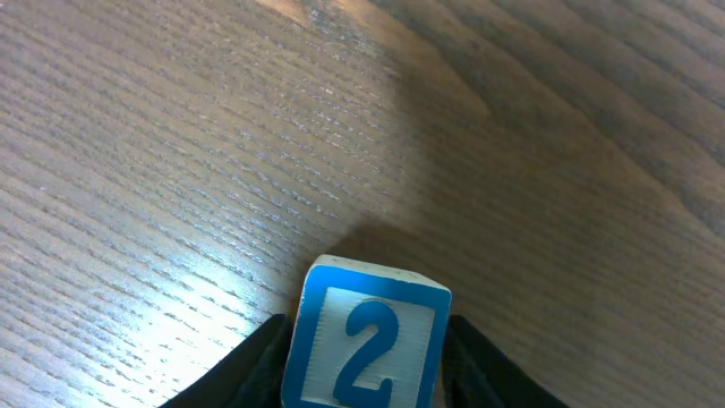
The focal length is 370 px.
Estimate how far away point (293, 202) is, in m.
0.10
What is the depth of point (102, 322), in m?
0.10
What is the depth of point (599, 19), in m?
0.12
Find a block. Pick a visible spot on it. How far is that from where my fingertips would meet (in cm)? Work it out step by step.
Where the fingertips would meet: pixel (362, 334), depth ≈ 9.5 cm
Block: pixel (370, 322), depth ≈ 7.3 cm
Ahead = object depth − fingertip depth = 7.3 − 9.5 = -2.2 cm
Right of the fingertips ≈ 0.2 cm
Down from the fingertips ≈ -1.1 cm
Straight-line distance = √(ahead² + right² + down²) = √((-2.2)² + 0.2² + (-1.1)²) = 2.5 cm
